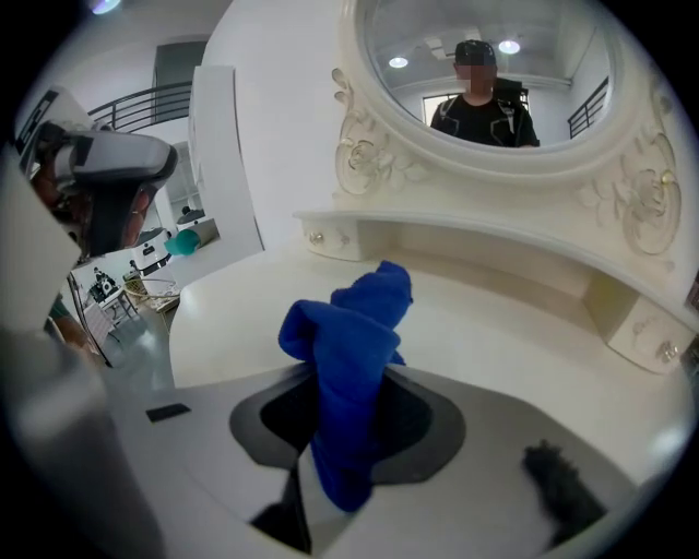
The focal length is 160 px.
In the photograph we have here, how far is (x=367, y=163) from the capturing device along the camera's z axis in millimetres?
284

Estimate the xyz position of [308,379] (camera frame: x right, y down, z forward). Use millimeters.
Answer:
(-23, 53, 79)

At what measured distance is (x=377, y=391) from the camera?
0.076 meters

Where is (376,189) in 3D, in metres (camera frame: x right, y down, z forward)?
(0.052, -0.191, 0.313)

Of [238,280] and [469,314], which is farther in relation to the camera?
[238,280]

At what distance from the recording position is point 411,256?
0.957 ft

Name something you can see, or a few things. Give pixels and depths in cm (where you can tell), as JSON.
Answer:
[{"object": "cloth", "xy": [356, 322], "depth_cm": 8.0}, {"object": "low shelf", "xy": [469, 230]}, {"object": "tabletop", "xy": [514, 318]}, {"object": "mirror", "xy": [493, 67]}]

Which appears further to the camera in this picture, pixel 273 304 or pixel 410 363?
pixel 273 304

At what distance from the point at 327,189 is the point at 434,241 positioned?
1.132 ft

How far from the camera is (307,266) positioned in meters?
0.307

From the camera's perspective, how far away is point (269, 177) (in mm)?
644

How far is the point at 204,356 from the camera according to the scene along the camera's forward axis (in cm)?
14.0

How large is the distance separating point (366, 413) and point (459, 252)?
0.944 ft

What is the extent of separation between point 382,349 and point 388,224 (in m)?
0.273

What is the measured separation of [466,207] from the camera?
21.8 centimetres

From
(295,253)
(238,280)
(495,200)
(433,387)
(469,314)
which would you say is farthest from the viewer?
(295,253)

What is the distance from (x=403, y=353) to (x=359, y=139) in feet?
1.265

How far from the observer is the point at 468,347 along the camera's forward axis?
0.124m
